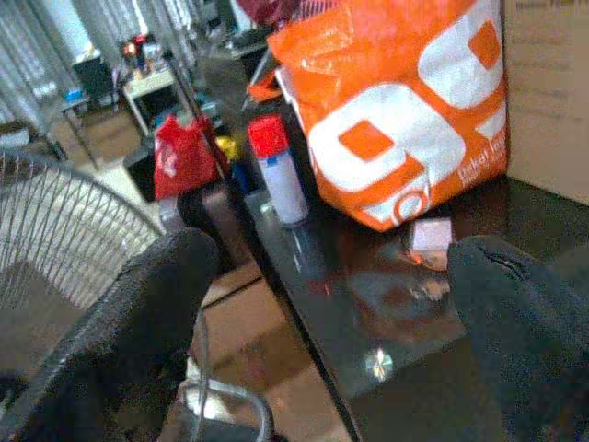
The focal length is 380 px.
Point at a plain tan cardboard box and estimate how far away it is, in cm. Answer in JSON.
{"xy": [547, 31], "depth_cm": 45.4}
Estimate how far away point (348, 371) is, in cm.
40.6
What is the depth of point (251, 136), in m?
0.601
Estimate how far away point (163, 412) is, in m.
0.073
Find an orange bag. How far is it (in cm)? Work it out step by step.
Position in the image: (398, 80)
Edge pixels: (307, 134), (503, 68)
Apparent size = √((503 − 307)² + (134 − 68)²) = 207 px
Actual size ≈ 28.6 cm
Distance = focal length × actual size / apparent size = 380 × 28.6 / 207 = 52.5 cm
